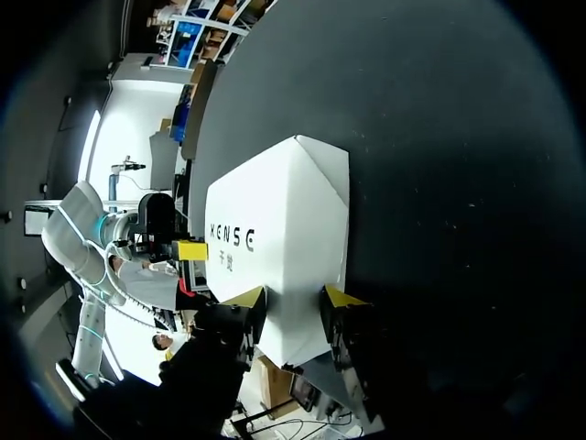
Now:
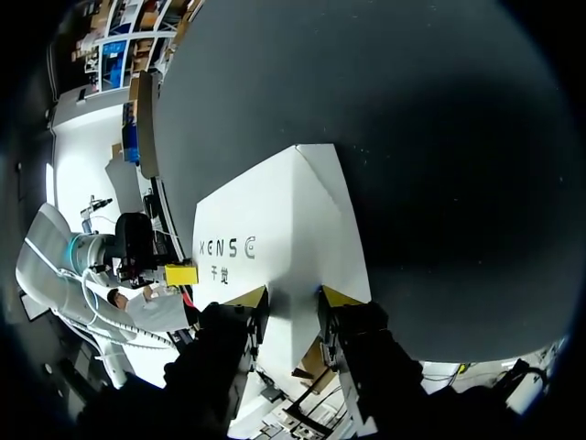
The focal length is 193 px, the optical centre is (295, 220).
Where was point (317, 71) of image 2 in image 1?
[342, 65]
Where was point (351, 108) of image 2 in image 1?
[364, 99]
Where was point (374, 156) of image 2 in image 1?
[378, 148]
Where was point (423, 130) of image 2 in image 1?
[438, 122]
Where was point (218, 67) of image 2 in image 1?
[265, 61]
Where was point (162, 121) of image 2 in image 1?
[210, 106]
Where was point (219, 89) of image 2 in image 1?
[260, 80]
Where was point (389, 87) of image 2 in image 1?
[406, 78]
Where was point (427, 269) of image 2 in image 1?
[416, 308]
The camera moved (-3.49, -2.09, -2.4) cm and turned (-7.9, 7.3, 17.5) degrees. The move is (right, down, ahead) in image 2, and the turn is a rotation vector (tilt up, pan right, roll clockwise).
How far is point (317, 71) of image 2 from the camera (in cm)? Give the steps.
Same point in image 1: (342, 65)
Lens distortion: too large to triangulate
Depth by eye ≈ 12.1 cm
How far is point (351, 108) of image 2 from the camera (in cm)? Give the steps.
Same point in image 1: (364, 99)
Lens distortion: too large to triangulate
Depth by eye ≈ 11.7 cm
